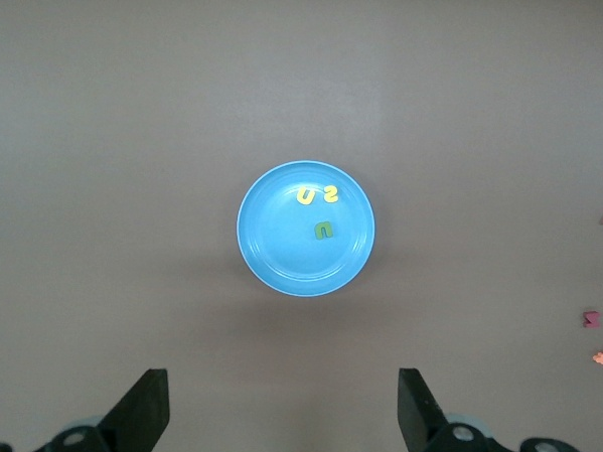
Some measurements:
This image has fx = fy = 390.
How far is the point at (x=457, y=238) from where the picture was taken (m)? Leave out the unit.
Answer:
0.586
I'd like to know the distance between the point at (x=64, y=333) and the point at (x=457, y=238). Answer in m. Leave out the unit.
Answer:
0.628
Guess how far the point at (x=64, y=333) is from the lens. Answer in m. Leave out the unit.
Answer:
0.614
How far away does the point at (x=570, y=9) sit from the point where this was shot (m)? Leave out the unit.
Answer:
0.541
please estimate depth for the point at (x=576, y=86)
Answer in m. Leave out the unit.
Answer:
0.553
